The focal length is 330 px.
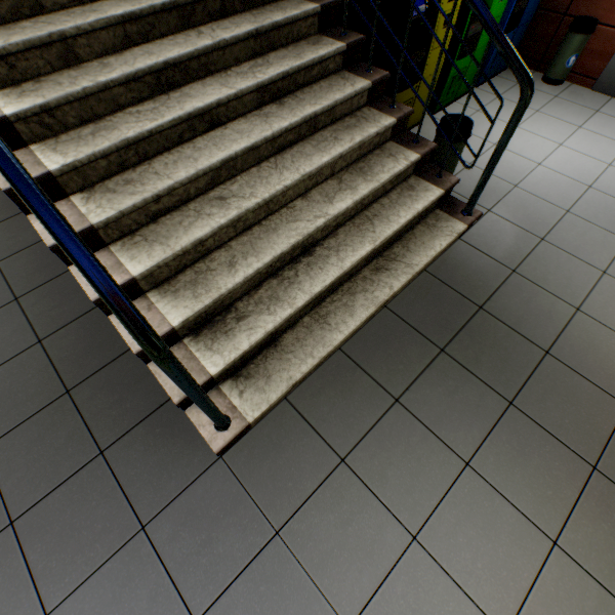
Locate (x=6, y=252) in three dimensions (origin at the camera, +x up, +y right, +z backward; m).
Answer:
(0.47, -2.57, -2.76)

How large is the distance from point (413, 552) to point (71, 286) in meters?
2.92

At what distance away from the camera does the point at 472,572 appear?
1.64m

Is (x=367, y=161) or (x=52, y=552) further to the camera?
(x=367, y=161)

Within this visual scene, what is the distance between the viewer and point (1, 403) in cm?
208

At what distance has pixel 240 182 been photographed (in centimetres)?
215

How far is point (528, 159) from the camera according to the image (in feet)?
11.3

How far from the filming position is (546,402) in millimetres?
2087

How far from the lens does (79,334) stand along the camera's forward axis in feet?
7.67

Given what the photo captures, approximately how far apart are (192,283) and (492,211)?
2715 millimetres

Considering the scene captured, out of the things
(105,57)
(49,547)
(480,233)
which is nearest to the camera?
(49,547)

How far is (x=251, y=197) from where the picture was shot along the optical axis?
2.08 m

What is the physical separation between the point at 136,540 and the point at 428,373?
6.28 ft

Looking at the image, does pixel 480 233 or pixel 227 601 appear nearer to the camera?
pixel 227 601

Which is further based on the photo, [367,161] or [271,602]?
[367,161]

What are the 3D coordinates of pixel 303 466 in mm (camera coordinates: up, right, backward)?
(-907, -22, -1889)

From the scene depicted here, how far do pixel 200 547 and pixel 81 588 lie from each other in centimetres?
57

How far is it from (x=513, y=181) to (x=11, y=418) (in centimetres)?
449

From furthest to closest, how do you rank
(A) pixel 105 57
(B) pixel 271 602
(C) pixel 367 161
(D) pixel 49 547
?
1. (C) pixel 367 161
2. (A) pixel 105 57
3. (D) pixel 49 547
4. (B) pixel 271 602

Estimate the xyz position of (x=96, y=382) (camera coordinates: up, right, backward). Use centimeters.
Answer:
(-49, -139, -215)

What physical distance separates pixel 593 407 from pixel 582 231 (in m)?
1.64

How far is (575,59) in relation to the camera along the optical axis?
4.06 metres

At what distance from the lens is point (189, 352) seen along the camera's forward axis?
1885 millimetres
